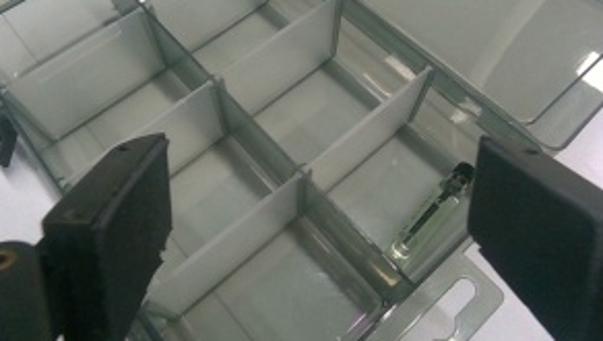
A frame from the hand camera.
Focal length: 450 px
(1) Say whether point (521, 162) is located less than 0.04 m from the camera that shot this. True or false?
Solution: false
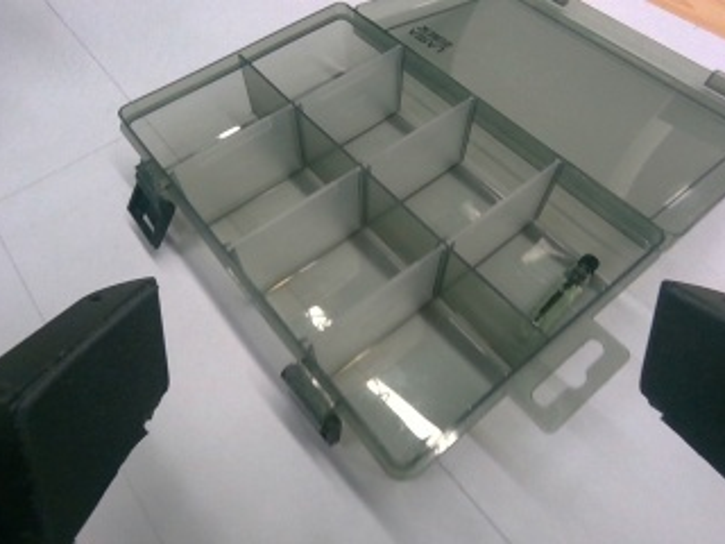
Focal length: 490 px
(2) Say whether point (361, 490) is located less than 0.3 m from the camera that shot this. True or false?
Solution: true
